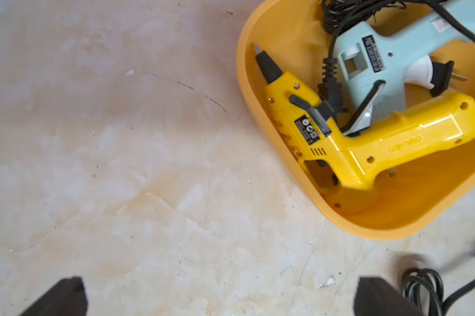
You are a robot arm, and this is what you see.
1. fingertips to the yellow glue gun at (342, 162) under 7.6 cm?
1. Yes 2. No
2
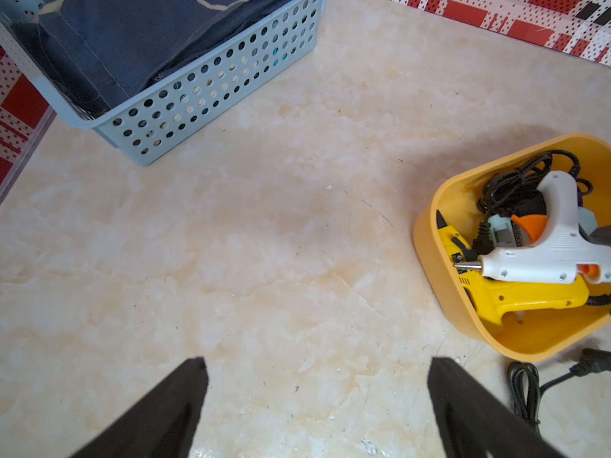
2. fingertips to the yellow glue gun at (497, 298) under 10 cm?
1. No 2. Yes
1
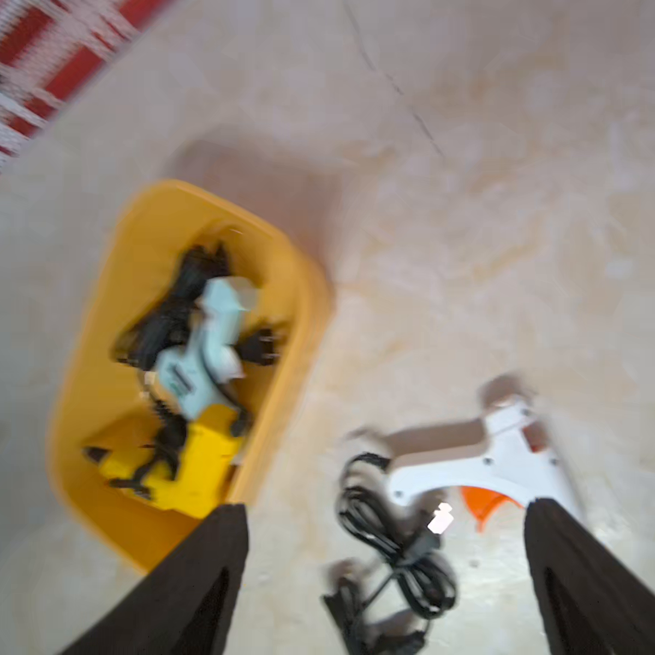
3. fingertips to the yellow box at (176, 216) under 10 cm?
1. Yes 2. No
2
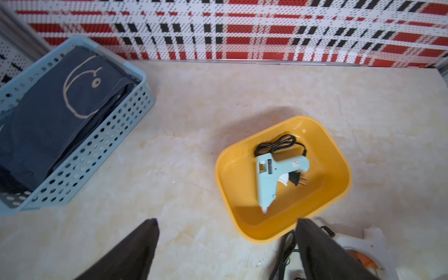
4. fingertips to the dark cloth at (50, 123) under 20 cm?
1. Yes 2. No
2
